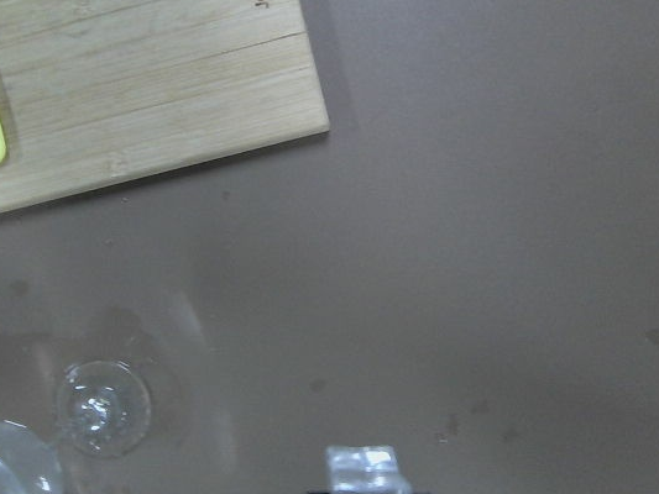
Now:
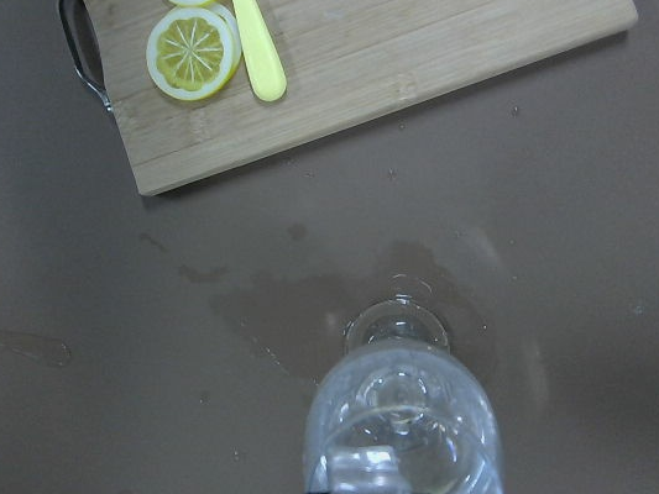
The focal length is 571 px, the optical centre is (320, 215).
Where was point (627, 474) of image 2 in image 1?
out of view
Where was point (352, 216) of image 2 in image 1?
[71, 278]
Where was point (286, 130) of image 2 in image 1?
[5, 193]
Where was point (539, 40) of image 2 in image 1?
[240, 134]
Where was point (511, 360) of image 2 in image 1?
[203, 425]
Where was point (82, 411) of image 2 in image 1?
out of view
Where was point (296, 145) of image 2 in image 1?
[19, 207]
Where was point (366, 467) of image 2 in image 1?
out of view
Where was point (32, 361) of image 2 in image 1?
out of view
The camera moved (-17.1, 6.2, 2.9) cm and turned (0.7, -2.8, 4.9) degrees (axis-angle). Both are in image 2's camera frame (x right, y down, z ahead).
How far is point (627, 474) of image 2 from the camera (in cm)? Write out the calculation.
Same point in image 1: out of view, so can't triangulate
Depth ~ 35.7 cm
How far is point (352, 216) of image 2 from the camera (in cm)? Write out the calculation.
Same point in image 1: (71, 278)
Lens distortion: small
Corrected for the turn = (71, 278) rotated by (-0.7, 2.8, -4.9) degrees = (110, 303)
Disparity in x = 110 - 352 = -242 px
Pixels from centre = 110 - 320 = -210 px
Depth = (focal length * move right - pixels from centre * move ahead) / disparity = (571 * (-17.1) - (-210) * 2.9) / (-242) = (-9764.1 - (-609)) / (-242) = -9155.1 / (-242) = 37.8 cm
